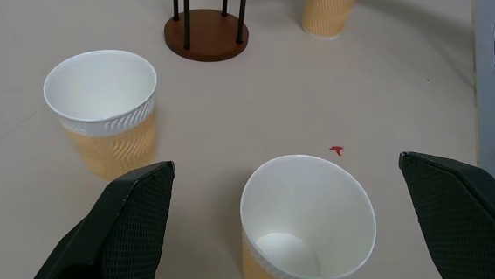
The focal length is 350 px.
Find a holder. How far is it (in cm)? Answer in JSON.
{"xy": [209, 35], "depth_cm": 40.4}
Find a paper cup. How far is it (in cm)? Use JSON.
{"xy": [307, 214], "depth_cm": 23.4}
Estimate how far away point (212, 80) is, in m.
0.362
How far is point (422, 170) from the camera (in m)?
0.092
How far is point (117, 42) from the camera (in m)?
0.386
